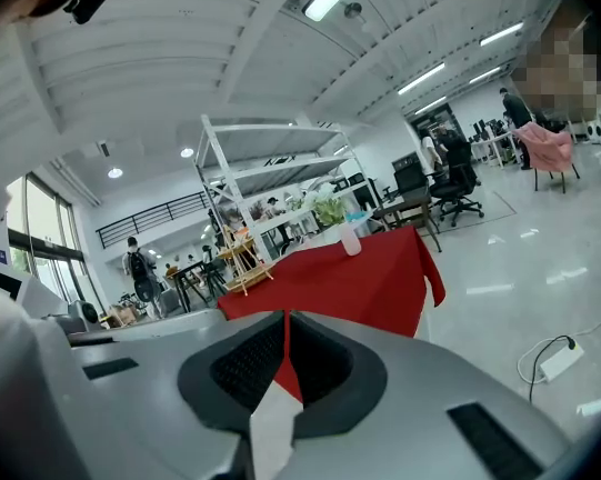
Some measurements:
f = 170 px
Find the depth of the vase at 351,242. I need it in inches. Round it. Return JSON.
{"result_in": 23}
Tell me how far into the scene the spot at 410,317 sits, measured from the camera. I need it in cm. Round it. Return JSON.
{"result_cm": 43}
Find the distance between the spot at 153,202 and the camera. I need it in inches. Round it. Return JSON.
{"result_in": 181}
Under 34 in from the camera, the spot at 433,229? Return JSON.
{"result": false}
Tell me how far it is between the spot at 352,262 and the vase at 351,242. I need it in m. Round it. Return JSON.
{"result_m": 0.07}
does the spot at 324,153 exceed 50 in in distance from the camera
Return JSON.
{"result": true}
